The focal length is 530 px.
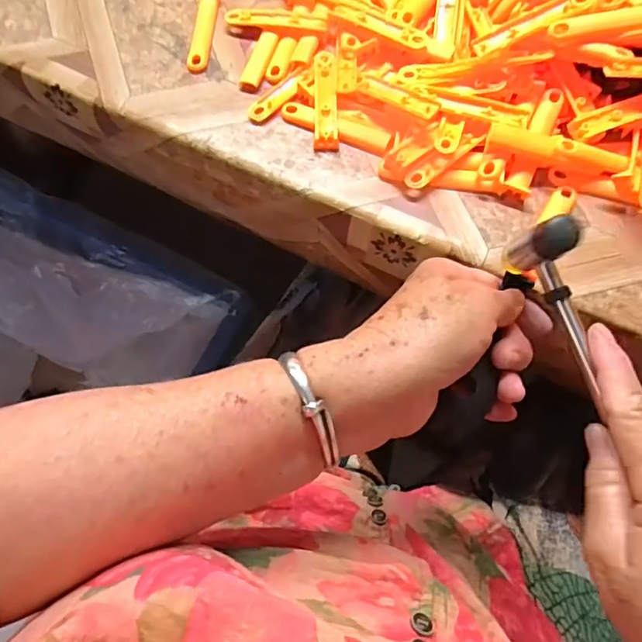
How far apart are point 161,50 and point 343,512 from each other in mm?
348

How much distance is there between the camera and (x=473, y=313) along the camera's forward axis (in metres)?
0.25

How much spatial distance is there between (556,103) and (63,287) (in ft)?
1.92

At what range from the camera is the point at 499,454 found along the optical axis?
0.45 metres

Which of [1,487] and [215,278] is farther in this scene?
[215,278]

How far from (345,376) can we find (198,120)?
0.23 metres

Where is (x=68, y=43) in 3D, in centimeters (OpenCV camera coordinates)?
(-18.2, -20.1, 38.7)

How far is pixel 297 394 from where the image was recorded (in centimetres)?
22.8

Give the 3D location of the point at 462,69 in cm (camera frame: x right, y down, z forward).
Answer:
(9.1, -16.1, 34.2)

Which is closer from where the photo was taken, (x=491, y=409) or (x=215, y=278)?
(x=491, y=409)

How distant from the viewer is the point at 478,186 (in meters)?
0.34

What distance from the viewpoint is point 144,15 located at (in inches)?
15.64

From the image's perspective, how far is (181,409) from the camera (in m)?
0.23

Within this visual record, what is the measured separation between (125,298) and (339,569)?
47.4cm

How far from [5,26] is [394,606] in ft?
1.51

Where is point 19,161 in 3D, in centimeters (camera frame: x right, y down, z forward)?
(-58.7, -31.1, 104.2)

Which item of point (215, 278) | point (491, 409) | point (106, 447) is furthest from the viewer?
point (215, 278)

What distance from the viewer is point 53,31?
0.39m

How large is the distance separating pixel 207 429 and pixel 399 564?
12.9cm

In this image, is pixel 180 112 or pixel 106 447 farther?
pixel 180 112

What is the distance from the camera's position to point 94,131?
391 millimetres

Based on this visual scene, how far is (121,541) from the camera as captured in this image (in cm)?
22.1

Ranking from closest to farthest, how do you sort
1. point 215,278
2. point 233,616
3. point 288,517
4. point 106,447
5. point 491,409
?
point 233,616 → point 106,447 → point 491,409 → point 288,517 → point 215,278
